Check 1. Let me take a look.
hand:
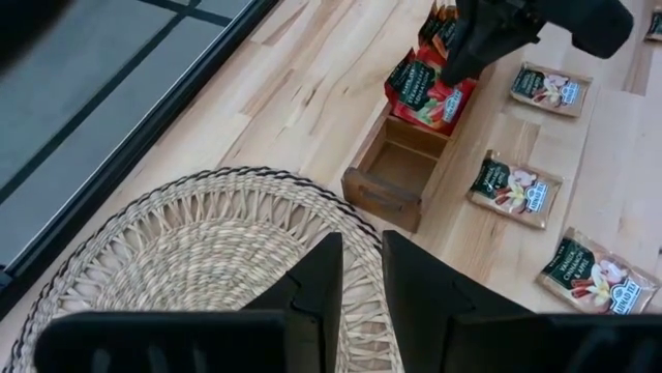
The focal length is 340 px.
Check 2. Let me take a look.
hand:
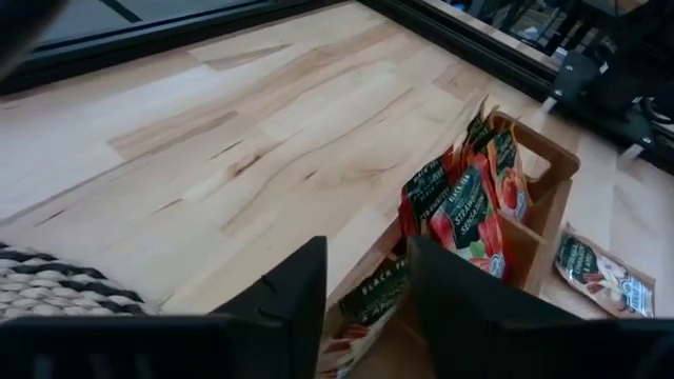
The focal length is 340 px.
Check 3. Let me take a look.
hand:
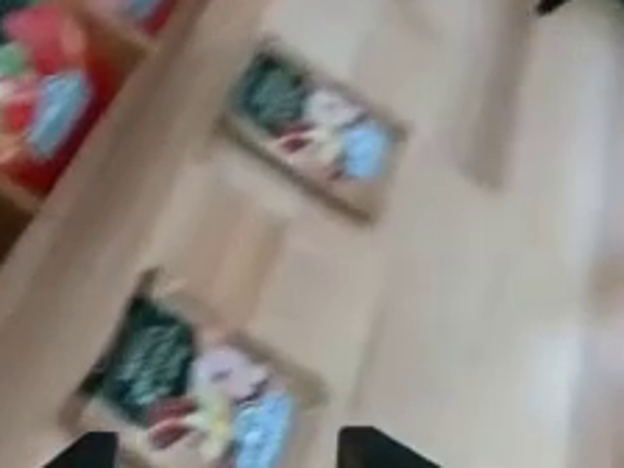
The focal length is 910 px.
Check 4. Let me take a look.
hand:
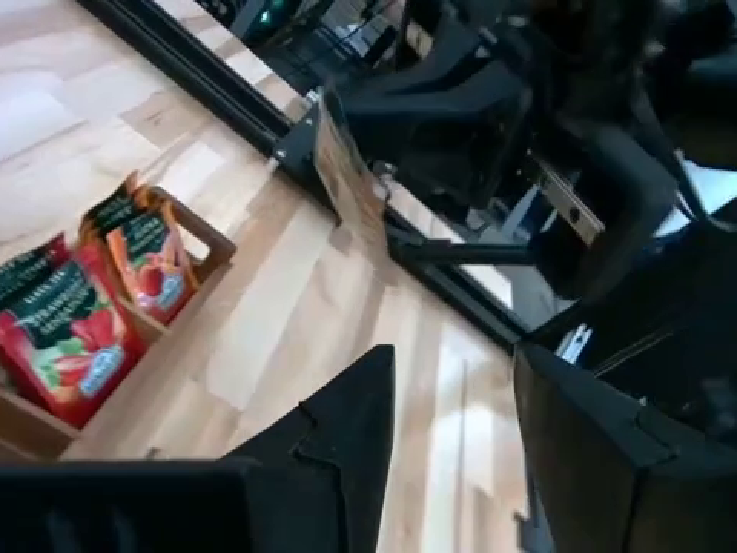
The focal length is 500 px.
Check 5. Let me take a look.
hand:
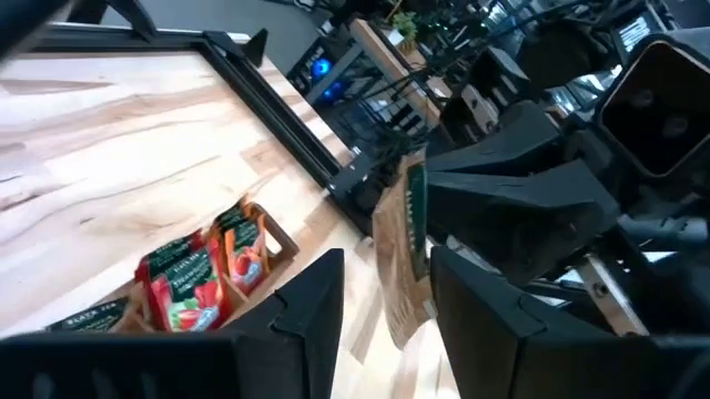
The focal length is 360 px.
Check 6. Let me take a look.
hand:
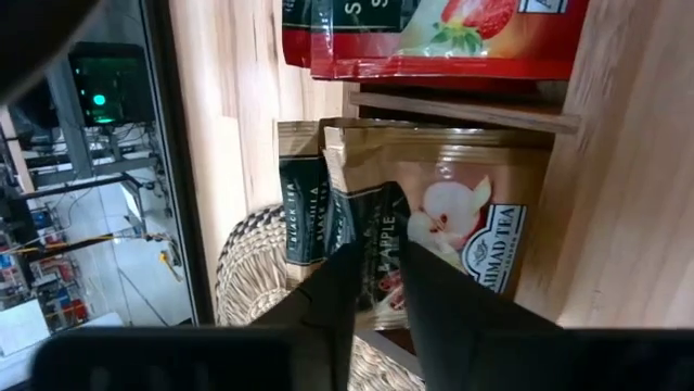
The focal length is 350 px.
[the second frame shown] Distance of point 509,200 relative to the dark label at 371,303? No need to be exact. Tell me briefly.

Looks like 6 inches.

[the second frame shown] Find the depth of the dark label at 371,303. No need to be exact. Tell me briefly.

It's 5 inches away.

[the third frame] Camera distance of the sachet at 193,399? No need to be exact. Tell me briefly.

About 11 inches from the camera.

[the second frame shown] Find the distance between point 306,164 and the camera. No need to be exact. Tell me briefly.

Estimated at 10 inches.

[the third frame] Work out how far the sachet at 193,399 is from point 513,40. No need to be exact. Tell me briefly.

Close to 12 inches.

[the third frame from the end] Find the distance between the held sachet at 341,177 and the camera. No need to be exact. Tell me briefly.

Roughly 8 inches from the viewpoint.

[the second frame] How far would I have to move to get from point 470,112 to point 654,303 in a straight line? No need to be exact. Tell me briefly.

They're about 9 inches apart.

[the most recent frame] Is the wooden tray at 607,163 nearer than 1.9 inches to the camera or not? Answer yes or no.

No

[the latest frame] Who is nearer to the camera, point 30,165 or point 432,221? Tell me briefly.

It looks like point 432,221 is nearer.

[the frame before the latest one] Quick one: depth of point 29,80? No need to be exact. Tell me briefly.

About 13 inches.

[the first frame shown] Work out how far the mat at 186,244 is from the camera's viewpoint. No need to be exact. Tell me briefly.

Looks like 13 inches.

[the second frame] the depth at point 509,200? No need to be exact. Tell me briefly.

9 inches.

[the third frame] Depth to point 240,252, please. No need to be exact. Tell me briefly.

13 inches or so.

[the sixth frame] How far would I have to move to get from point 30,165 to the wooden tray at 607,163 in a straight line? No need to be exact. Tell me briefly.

About 120 inches apart.

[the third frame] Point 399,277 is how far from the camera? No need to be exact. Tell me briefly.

Point 399,277 sits about 14 inches away.

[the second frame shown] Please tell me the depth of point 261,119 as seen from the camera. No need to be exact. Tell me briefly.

Its depth is about 11 inches.

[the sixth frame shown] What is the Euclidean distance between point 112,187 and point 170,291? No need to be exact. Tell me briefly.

Around 44 inches.

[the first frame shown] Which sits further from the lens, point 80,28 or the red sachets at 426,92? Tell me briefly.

Point 80,28 is further.

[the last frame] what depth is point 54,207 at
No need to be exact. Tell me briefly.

It's roughly 125 inches from the lens.

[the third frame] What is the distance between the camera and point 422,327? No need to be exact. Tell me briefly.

I'd estimate 14 inches.

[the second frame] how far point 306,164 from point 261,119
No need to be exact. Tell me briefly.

~2 inches

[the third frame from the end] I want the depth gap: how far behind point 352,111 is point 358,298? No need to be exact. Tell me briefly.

Depth difference is 13 inches.

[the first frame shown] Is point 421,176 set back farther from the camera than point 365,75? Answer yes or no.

No

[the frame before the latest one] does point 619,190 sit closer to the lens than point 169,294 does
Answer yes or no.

Yes

